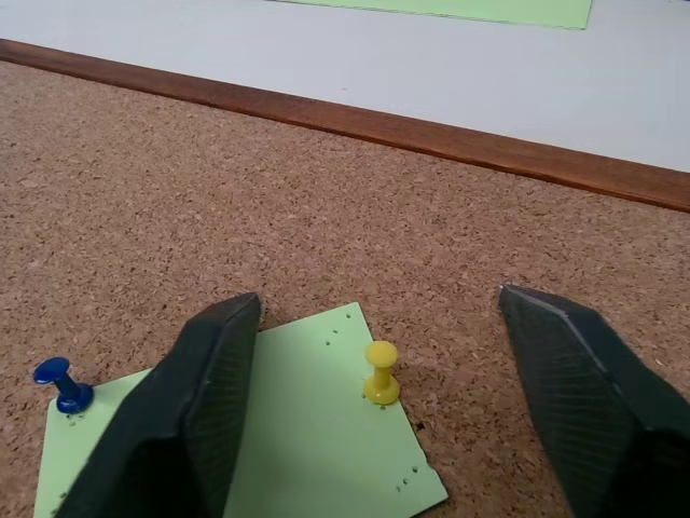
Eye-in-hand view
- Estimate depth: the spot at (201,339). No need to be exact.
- 0.08 m
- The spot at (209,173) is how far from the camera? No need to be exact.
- 0.15 m
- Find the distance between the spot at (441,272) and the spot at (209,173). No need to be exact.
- 0.09 m
